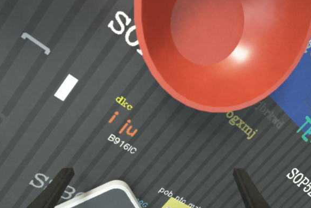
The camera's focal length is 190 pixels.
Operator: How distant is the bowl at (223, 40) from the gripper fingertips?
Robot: 9.4 centimeters
